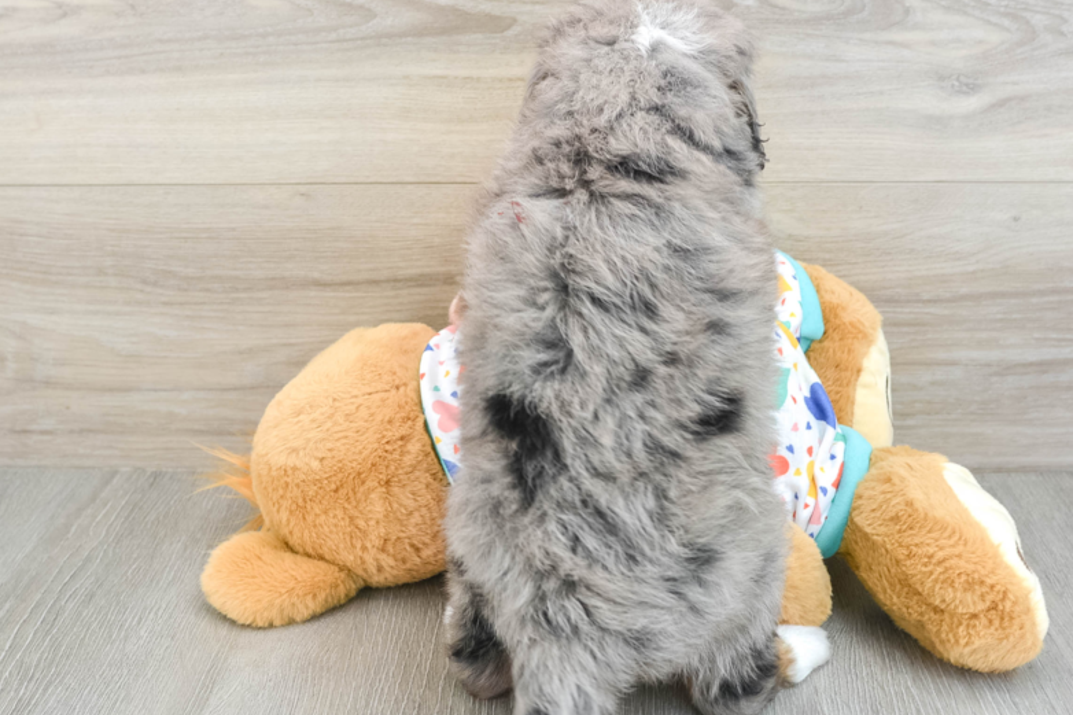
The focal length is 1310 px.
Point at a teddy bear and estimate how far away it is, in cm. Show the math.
Location: (854, 507)
Edge pixels: (222, 472), (1011, 520)
Size in the image = √((1011 - 222)² + (520 - 472)²) = 790 px
Real size ≈ 36.0 cm
Depth = focal length × real size / size in the image = 1310 × 36.0 / 790 = 59.7 cm
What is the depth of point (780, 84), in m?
0.653
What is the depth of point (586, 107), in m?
0.502
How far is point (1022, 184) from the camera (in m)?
0.669
